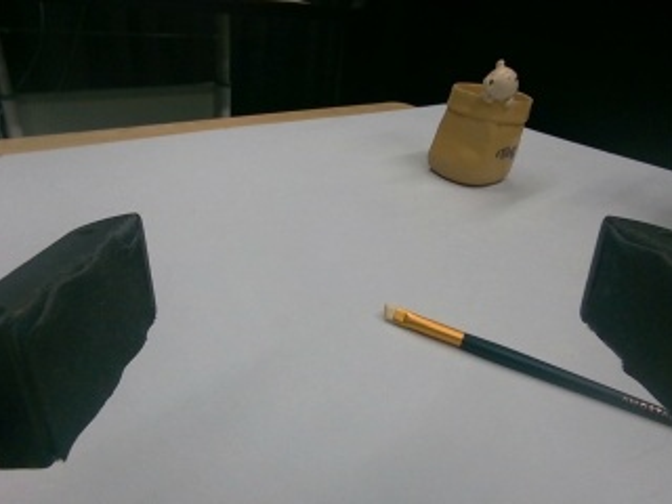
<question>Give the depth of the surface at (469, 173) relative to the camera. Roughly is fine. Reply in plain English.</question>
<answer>Relative to the camera, the surface at (469, 173) sits at a depth of 41 centimetres.</answer>
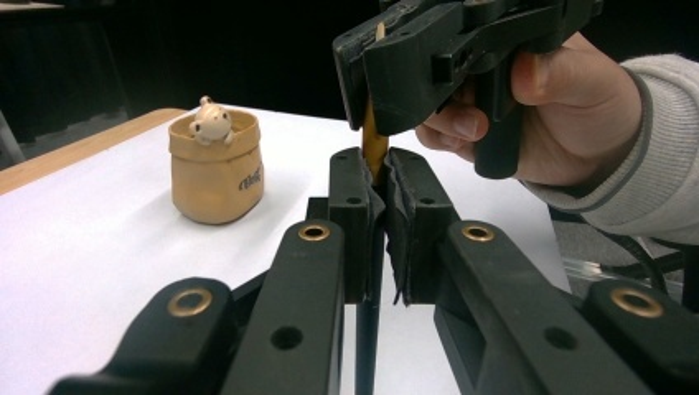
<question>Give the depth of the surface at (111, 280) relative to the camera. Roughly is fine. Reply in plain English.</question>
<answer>Relative to the camera, the surface at (111, 280) sits at a depth of 25 centimetres.</answer>
